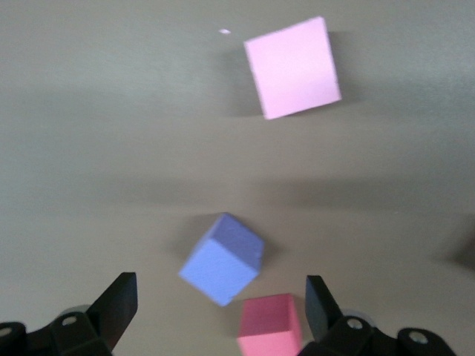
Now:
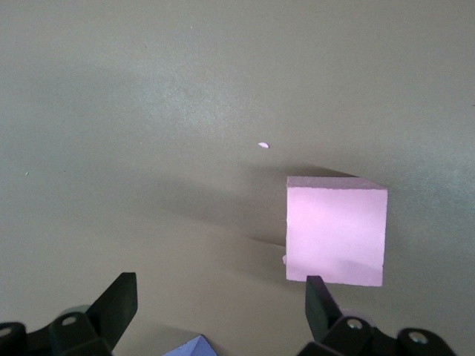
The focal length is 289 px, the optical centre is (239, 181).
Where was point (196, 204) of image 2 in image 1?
[187, 103]
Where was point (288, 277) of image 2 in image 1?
[268, 117]
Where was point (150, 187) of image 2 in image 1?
[146, 102]
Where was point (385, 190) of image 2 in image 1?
[321, 17]
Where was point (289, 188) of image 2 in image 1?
[248, 43]
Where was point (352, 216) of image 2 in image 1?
[302, 48]
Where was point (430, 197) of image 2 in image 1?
[373, 30]
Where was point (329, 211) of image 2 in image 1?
[283, 50]
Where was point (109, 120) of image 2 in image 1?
[95, 56]
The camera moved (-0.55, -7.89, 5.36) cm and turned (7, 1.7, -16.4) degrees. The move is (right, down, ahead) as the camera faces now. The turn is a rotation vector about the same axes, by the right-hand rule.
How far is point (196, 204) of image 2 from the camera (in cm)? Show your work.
In image 1: (187, 103)
Lens distortion: small
Without the rotation = (187, 103) rotated by (-7, -1.7, 16.4) degrees = (198, 127)
Shift in y = 127 - 204 = -77 px
Pixels from centre = 127 - 181 = -54 px
Depth = (focal length * move down - pixels from centre * move ahead) / shift = (289 * (-7.89) - (-54) * 5.36) / (-77) = (-2280.21 - (-289.44)) / (-77) = -1990.77 / (-77) = 25.9 cm
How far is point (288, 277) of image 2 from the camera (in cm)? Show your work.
In image 1: (268, 117)
Lens distortion: small
Without the rotation = (268, 117) rotated by (-7, -1.7, 16.4) degrees = (271, 162)
Shift in y = 162 - 277 = -115 px
Pixels from centre = 162 - 181 = -19 px
Depth = (focal length * move down - pixels from centre * move ahead) / shift = (289 * (-7.89) - (-19) * 5.36) / (-115) = (-2280.21 - (-101.84)) / (-115) = -2178.37 / (-115) = 18.9 cm
